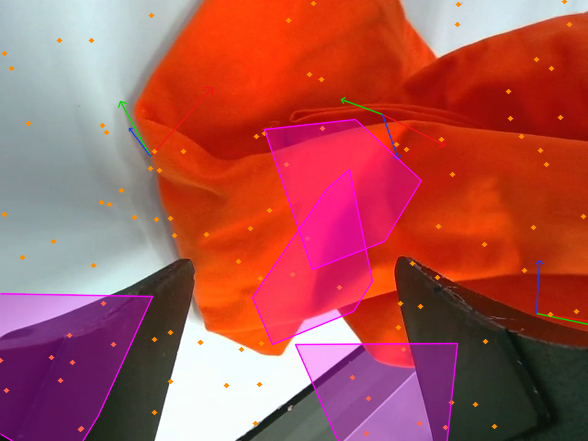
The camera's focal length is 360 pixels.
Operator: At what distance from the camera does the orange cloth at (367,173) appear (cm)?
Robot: 16.6 centimetres
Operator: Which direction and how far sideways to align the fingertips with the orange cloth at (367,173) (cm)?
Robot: 3.4 centimetres to the right
